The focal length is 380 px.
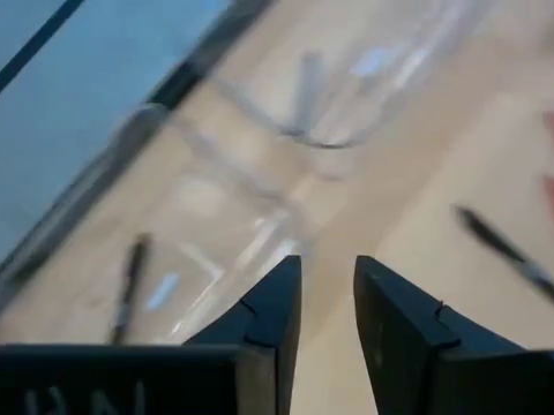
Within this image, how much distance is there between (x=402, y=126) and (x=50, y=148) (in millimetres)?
1252

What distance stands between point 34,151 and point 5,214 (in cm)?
22.1

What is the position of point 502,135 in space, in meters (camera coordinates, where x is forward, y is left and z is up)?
(0.328, -0.205, 0.065)

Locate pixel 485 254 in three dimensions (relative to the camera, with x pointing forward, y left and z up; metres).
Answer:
(0.306, -0.177, -0.040)

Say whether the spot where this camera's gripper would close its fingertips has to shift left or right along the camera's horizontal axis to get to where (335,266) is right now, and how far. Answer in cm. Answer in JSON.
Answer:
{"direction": "right", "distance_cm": 3.6}

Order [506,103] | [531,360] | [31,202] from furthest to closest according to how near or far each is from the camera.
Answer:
1. [31,202]
2. [506,103]
3. [531,360]

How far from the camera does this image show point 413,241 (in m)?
0.319

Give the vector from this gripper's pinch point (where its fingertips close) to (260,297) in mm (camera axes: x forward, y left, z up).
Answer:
(-32, 19, 2)

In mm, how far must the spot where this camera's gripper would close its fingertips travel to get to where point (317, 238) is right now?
225

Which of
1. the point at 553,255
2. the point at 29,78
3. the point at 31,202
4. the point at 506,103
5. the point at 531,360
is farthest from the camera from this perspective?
the point at 29,78

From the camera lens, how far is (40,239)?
0.356m

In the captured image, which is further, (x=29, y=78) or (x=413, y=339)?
(x=29, y=78)

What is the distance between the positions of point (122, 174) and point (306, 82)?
203 mm

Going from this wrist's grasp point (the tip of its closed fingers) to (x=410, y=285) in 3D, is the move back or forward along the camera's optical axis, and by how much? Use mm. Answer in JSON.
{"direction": "back", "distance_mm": 27}

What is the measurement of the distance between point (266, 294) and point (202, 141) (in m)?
0.313

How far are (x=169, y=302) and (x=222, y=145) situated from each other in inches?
6.09

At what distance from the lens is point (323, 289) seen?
32.1cm

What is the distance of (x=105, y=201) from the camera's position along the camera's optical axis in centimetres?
37.2

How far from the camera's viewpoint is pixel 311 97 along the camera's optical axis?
365 mm

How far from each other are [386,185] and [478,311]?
5.16 inches

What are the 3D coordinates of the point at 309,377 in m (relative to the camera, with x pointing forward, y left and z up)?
(0.306, -0.027, -0.141)

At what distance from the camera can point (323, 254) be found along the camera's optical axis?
32.8 cm

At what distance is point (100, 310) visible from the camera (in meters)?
0.347

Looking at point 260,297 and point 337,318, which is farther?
point 337,318

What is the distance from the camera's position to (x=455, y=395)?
4.9 centimetres

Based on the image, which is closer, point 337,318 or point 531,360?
point 531,360

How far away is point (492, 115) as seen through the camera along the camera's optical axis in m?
0.333
